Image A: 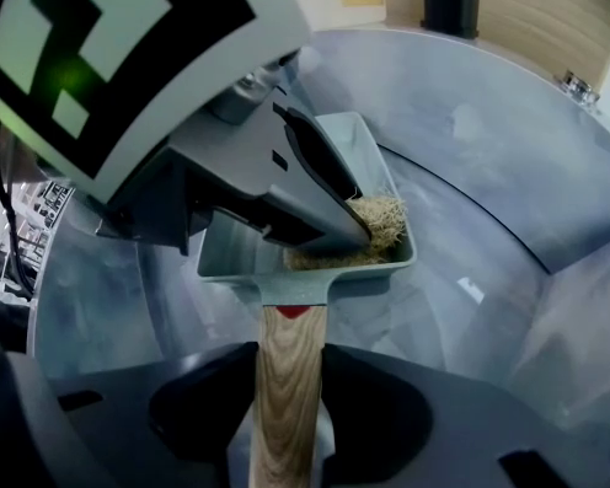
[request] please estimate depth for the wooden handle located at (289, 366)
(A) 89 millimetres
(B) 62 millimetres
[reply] A
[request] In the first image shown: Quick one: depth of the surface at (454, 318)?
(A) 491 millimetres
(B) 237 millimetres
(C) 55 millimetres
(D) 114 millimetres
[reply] D
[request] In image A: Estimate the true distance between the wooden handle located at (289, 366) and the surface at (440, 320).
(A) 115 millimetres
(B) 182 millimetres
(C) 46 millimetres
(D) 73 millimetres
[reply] A
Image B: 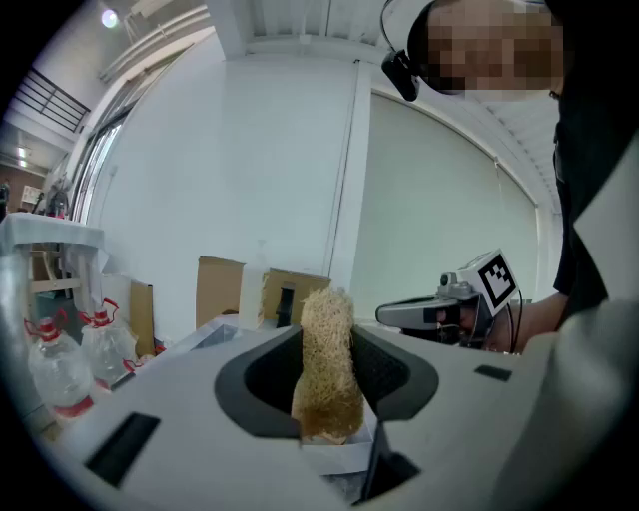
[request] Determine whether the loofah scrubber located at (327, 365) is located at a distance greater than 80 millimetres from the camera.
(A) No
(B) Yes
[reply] B
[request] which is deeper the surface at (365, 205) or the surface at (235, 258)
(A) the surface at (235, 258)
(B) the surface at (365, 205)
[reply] B
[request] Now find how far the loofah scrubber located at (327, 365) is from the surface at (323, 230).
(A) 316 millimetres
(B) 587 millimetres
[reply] B
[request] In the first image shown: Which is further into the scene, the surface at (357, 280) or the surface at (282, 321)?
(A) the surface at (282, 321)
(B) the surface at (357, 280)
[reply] B
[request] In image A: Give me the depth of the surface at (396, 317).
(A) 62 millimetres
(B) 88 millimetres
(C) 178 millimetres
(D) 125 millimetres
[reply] D
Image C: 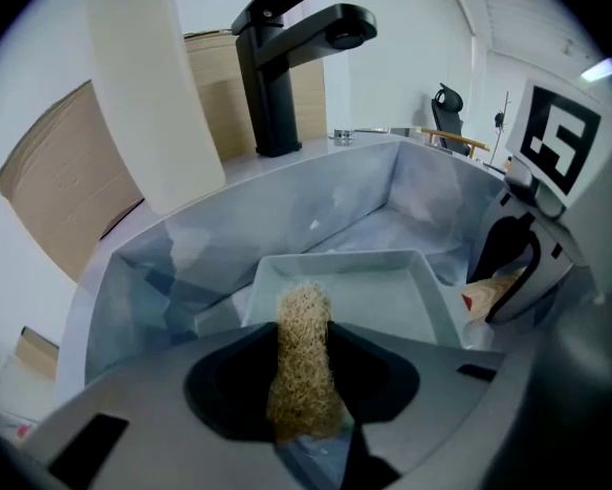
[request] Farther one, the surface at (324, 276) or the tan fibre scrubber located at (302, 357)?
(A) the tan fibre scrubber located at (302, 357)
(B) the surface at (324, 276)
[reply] B
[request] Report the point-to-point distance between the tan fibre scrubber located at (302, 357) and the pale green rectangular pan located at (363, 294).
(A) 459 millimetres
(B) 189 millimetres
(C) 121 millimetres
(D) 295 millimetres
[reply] C
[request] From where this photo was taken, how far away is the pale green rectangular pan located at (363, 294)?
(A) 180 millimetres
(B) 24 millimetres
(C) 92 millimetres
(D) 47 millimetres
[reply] A
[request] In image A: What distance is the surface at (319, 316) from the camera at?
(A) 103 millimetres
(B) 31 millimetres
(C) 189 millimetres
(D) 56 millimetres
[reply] A
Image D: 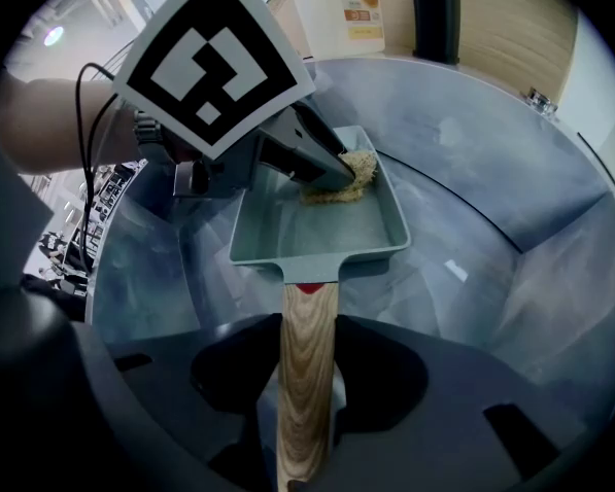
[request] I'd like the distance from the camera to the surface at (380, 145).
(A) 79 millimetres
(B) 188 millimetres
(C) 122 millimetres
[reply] B
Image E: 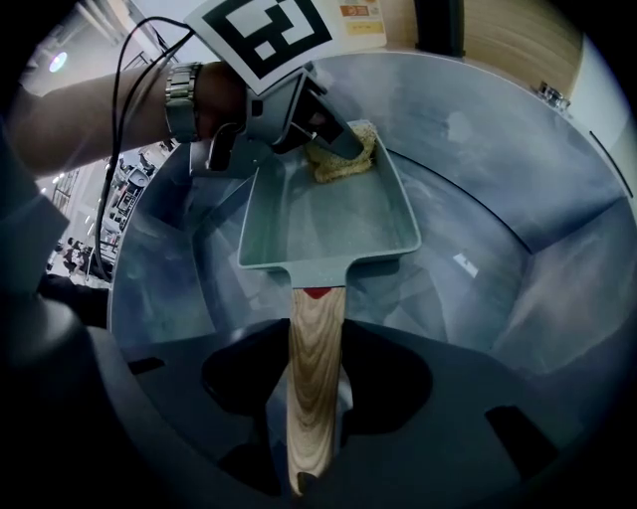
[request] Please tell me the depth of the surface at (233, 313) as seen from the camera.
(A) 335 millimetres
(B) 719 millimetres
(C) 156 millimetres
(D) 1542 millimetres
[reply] C
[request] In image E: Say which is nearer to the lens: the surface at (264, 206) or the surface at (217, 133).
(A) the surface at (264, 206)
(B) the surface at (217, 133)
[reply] B
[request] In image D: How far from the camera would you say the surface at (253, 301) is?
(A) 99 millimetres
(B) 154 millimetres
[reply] B
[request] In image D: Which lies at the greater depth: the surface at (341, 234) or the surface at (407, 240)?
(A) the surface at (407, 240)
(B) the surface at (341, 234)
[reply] B
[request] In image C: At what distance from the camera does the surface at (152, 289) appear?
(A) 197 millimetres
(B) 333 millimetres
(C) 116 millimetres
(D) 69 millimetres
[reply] C
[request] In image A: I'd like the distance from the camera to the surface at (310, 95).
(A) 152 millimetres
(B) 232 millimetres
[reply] B
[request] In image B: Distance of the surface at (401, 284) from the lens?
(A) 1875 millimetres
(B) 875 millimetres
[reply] B
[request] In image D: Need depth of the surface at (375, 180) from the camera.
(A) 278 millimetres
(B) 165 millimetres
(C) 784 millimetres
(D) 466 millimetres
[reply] B
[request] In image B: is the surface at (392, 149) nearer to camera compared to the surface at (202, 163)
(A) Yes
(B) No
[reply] B
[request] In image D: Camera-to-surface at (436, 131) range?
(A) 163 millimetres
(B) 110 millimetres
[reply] B
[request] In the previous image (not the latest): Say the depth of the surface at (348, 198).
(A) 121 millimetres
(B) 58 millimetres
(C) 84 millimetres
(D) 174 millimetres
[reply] D
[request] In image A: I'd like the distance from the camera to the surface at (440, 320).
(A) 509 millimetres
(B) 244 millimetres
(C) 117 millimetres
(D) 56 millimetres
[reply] C
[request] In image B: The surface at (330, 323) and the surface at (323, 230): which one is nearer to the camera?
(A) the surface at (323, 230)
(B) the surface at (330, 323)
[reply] B
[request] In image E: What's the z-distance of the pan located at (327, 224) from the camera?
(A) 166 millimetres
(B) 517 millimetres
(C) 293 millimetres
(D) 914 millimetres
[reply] A
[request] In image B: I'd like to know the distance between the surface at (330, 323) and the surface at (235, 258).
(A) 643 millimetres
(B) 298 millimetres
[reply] A
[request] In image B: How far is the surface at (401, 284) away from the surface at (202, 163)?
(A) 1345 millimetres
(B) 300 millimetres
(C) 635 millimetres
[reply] A
